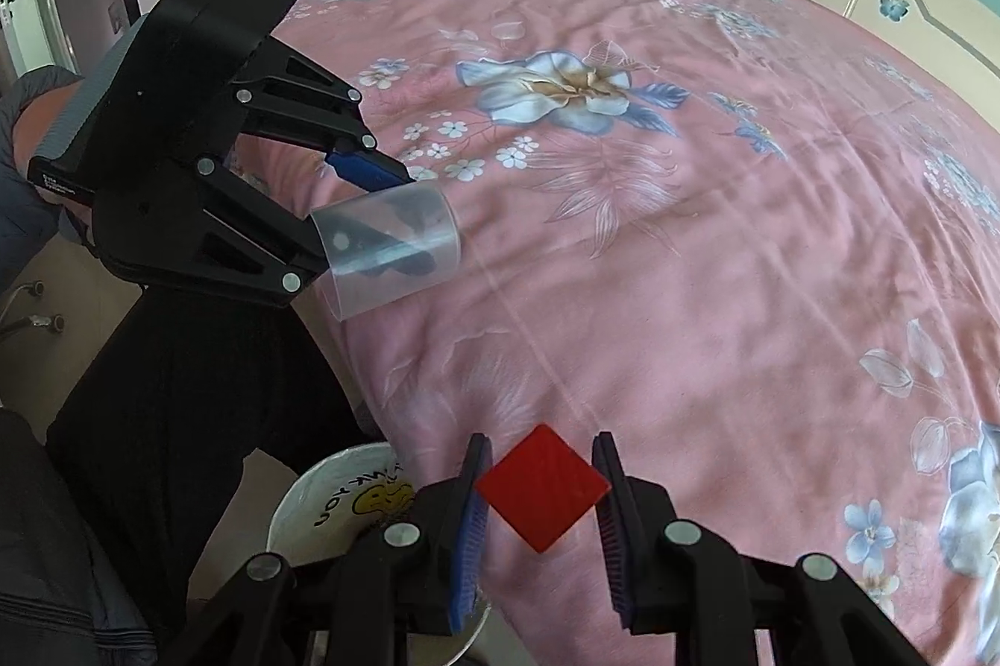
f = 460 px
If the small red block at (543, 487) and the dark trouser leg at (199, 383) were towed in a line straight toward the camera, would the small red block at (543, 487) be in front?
Yes.
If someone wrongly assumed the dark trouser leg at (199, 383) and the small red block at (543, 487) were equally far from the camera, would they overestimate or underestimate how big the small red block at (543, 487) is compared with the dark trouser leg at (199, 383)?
Overestimate.
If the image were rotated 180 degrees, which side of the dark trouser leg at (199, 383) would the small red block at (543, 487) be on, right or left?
Left.
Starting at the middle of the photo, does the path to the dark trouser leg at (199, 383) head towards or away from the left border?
Towards.
